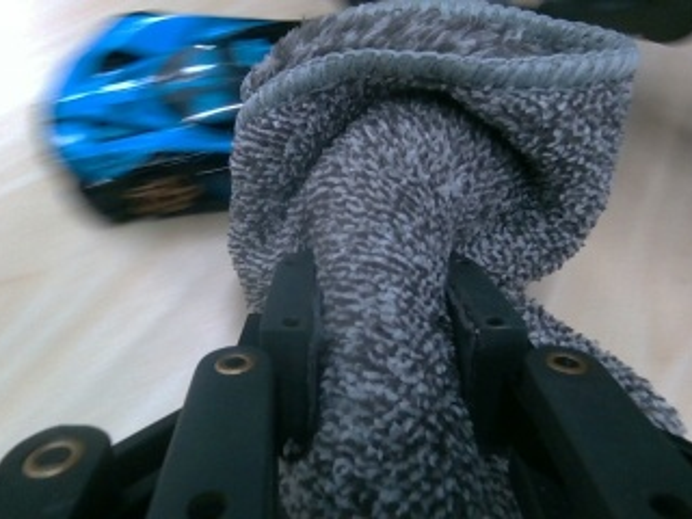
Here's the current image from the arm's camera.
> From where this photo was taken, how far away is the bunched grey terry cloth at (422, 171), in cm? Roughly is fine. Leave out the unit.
8
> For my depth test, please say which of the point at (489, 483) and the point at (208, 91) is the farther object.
point at (208, 91)
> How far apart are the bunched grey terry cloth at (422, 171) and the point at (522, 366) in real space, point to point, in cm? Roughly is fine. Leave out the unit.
4
